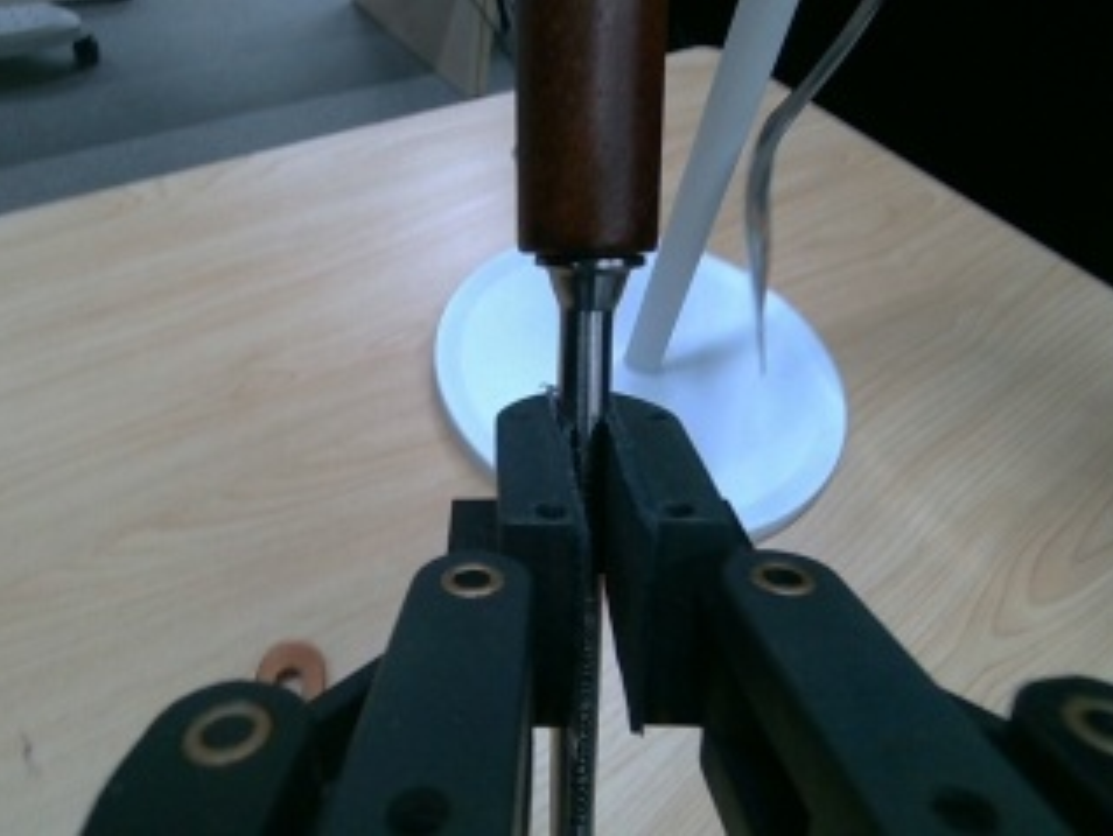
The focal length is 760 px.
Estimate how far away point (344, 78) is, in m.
1.690
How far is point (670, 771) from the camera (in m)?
0.270
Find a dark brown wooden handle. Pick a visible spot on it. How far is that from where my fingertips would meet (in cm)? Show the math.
Where the fingertips would meet: pixel (566, 466), depth: about 11.4 cm
Dark brown wooden handle: pixel (589, 40), depth: about 8.9 cm
Forward = object depth - fingertip depth = 8.9 - 11.4 = -2.5 cm
Right of the fingertips: about 0.1 cm
Down from the fingertips: about -5.2 cm
Distance = sqrt(forward^2 + right^2 + down^2) = sqrt((-2.5)^2 + 0.1^2 + (-5.2)^2) = 5.8 cm
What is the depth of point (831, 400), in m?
0.384
